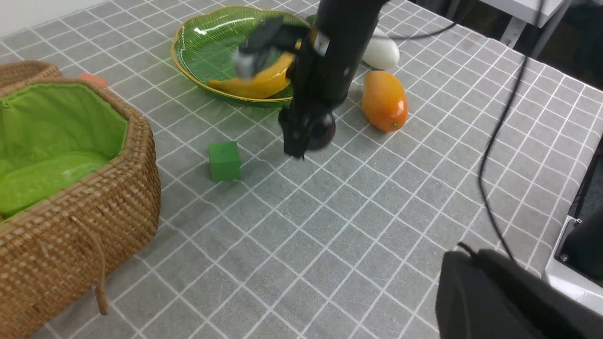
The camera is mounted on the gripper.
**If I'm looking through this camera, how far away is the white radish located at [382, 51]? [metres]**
Approx. 0.719 m

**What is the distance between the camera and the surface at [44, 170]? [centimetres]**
Approx. 42.6 cm

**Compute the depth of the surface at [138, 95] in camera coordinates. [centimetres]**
Approx. 62.0 cm

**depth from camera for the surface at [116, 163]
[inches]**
Approx. 14.6 in

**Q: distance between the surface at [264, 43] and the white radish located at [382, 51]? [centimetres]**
Approx. 35.9 cm

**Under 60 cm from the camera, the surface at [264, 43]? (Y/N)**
Y

